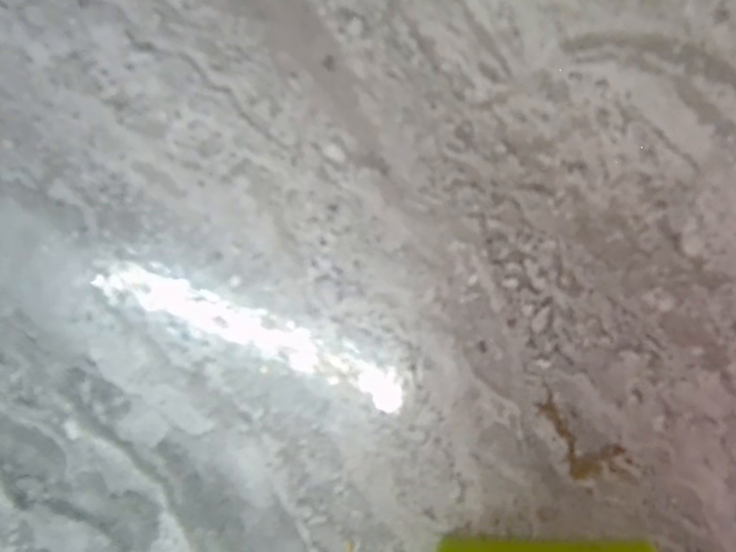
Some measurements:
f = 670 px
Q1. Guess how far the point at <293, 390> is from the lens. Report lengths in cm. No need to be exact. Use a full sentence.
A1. Seen from the camera, the point at <293, 390> lies at a depth of 10 cm.

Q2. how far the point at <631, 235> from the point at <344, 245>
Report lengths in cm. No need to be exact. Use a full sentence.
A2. The point at <631, 235> and the point at <344, 245> are 4 cm apart.

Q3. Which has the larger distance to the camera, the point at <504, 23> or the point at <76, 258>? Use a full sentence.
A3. Looking at the point at <504, 23> and the point at <76, 258>, the one further back is the point at <76, 258>.

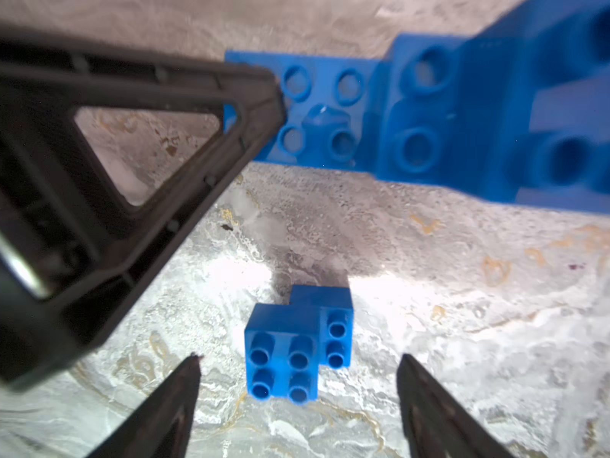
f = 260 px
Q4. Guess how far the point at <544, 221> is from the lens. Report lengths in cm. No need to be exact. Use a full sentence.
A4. Seen from the camera, the point at <544, 221> lies at a depth of 13 cm.

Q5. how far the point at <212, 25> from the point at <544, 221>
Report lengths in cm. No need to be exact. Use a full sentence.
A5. The point at <212, 25> and the point at <544, 221> are 17 cm apart.

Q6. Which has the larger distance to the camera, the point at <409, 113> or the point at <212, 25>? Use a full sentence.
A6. Looking at the point at <409, 113> and the point at <212, 25>, the one further back is the point at <212, 25>.

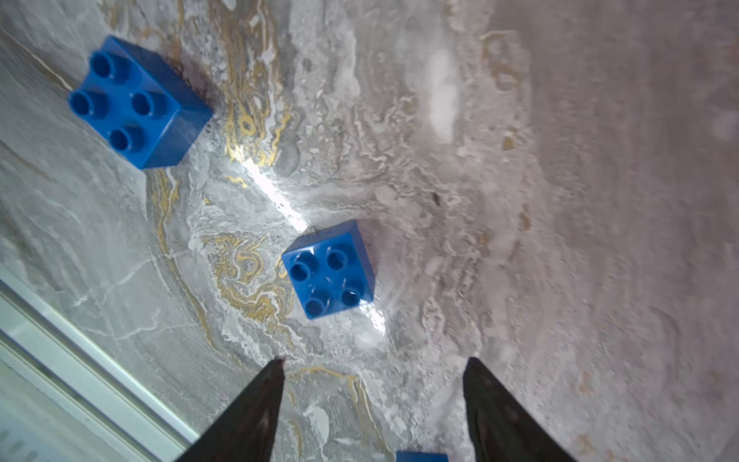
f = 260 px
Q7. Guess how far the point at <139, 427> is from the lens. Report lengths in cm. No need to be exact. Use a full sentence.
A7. Seen from the camera, the point at <139, 427> lies at a depth of 17 cm.

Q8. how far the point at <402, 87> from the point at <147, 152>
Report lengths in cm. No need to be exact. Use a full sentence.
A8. The point at <402, 87> and the point at <147, 152> are 10 cm apart.

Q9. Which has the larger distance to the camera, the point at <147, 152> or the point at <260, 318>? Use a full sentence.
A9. Looking at the point at <147, 152> and the point at <260, 318>, the one further back is the point at <260, 318>.

